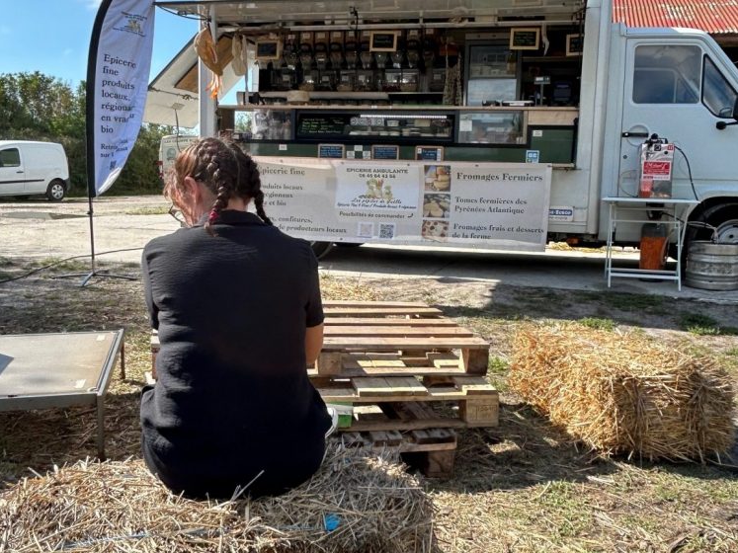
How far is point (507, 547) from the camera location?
272 centimetres

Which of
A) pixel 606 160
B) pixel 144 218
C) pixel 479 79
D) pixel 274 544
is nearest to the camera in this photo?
pixel 274 544

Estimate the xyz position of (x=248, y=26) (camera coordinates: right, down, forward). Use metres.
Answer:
(-1.67, -3.47, 9.75)

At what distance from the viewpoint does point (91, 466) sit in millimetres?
2178

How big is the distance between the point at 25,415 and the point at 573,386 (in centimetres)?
304

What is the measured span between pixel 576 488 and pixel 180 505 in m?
2.02

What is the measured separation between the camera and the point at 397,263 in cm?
997

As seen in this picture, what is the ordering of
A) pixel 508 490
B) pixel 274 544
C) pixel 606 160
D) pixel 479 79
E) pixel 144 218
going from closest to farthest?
pixel 274 544 → pixel 508 490 → pixel 606 160 → pixel 479 79 → pixel 144 218

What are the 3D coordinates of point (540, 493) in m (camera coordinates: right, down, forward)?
(0.78, 0.98, 3.18)

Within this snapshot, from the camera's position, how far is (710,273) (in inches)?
314

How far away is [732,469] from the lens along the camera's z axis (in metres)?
3.48

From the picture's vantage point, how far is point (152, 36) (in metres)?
7.92

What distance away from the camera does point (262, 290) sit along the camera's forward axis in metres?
1.91

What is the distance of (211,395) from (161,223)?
13.9 m

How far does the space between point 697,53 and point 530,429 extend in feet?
20.4

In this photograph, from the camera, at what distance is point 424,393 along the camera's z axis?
11.2 ft

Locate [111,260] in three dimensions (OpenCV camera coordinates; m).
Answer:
(-3.41, -0.22, 9.32)

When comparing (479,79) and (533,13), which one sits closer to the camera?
(533,13)

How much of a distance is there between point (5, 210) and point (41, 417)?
54.1ft

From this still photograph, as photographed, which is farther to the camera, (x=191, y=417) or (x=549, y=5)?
(x=549, y=5)

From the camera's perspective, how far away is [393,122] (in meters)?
8.79

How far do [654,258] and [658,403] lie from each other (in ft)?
17.6

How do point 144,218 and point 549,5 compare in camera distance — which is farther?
point 144,218
